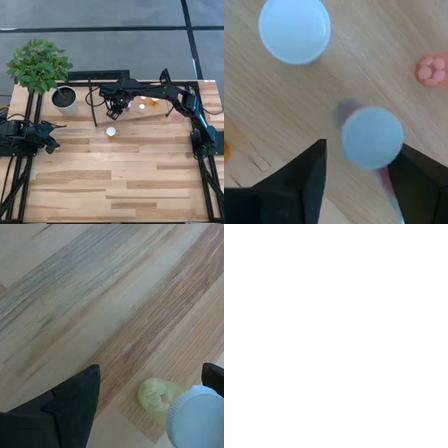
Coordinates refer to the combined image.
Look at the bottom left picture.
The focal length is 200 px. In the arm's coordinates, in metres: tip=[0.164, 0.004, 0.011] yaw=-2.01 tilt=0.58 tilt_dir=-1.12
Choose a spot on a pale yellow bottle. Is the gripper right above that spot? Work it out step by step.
Pale yellow bottle: at (199, 418)
Where the gripper would land: (134, 370)
Offset right in the picture ≈ -0.003 m
Offset up in the picture ≈ -0.012 m
Picture right, in the arm's axes = (cos(yaw), sin(yaw)) = (cos(-2.01), sin(-2.01)) = (-0.425, -0.905)
Picture up, in the arm's axes = (-sin(yaw), cos(yaw)) = (0.905, -0.425)
Move = offset right × picture right + offset up × picture up = -0.003 × (-0.425, -0.905) + (-0.012) × (0.905, -0.425) = (-0.010, 0.008) m
New position = tip + move = (0.164, 0.004) + (-0.010, 0.008) = (0.154, 0.012) m
Length of the move = √((-0.010)² + 0.008²) = 0.013 m
Lined up (within 0.02 m)? 0.013 < 0.02, so yes
